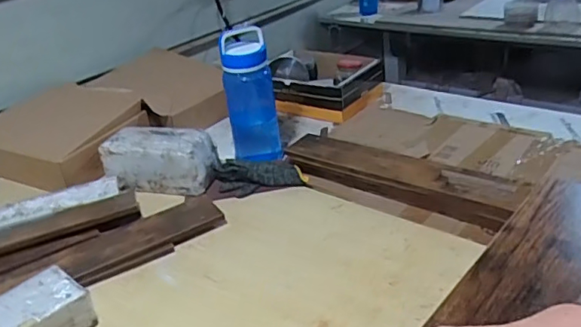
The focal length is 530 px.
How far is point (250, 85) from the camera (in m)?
1.064
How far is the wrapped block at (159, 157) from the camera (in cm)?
107.0
